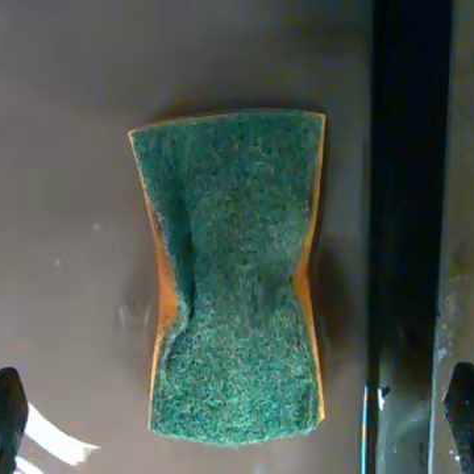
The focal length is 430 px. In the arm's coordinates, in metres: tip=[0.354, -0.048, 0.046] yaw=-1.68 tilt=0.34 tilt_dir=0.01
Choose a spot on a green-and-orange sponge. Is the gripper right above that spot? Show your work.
Green-and-orange sponge: at (238, 278)
Going straight down, the gripper lands at: (240, 342)
Error right in the image ~ -0.001 m
Error up in the image ~ 0.019 m
Image right, in the arm's axes = (cos(yaw), sin(yaw)) = (cos(-1.68), sin(-1.68)) = (-0.109, -0.994)
Image up, in the arm's axes = (-sin(yaw), cos(yaw)) = (0.994, -0.109)
Move = error right * image right + error up * image up = -0.001 * (-0.109, -0.994) + 0.019 * (0.994, -0.109) = (0.019, -0.001) m
Target = tip + move = (0.354, -0.048) + (0.019, -0.001) = (0.373, -0.049) m
Length of the move = sqrt(0.019**2 + (-0.001)**2) = 0.019 m
Lined up (within 0.02 m)? 0.019 < 0.02, so yes
